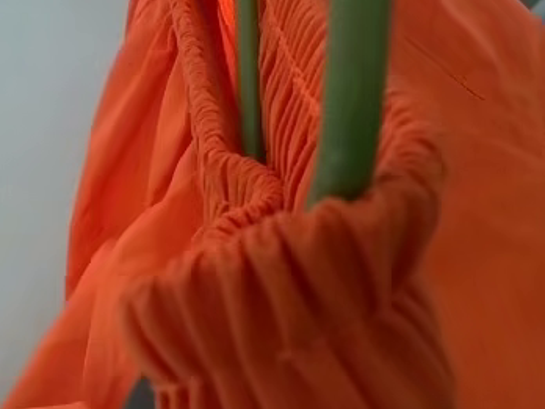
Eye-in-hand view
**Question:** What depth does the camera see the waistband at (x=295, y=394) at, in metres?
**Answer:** 0.066

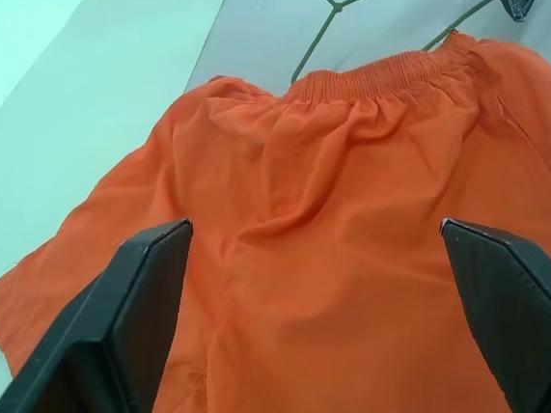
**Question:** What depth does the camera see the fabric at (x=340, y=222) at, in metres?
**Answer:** 0.260

